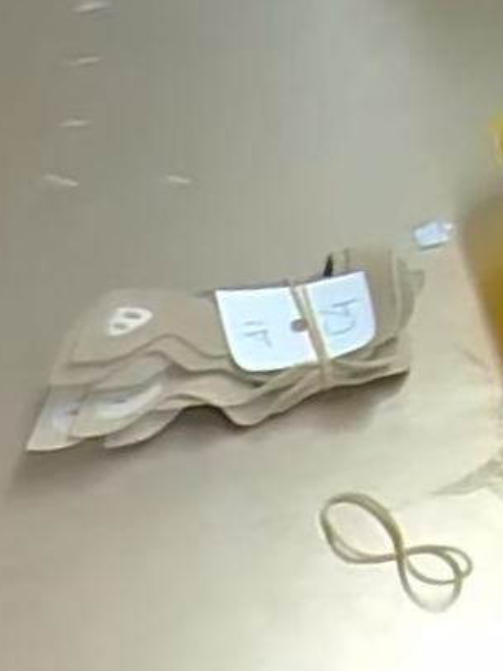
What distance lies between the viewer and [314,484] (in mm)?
386

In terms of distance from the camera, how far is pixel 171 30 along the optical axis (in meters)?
0.561

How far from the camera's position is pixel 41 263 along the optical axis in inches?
18.22

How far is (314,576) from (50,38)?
311 millimetres

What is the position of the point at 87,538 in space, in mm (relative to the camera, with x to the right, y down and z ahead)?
(-55, 68, 365)

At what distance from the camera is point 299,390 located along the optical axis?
39.6 centimetres

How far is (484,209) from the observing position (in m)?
0.483

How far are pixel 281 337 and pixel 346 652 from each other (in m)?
0.114

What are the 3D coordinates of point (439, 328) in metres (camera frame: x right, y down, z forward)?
(0.070, -0.002, 0.435)

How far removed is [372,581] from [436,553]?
0.023 meters

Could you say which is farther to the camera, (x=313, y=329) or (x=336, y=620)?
(x=313, y=329)

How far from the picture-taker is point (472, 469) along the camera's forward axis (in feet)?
1.282

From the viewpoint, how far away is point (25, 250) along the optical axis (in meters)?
0.468

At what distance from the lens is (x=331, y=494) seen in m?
0.384

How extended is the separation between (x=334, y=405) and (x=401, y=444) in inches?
1.10

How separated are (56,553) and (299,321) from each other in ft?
0.391

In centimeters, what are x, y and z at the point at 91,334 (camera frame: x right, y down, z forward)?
(-5.4, 0.0, 37.2)

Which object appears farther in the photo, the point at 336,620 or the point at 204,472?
the point at 204,472

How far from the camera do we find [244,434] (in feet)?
1.307

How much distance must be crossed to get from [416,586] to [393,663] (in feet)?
0.093
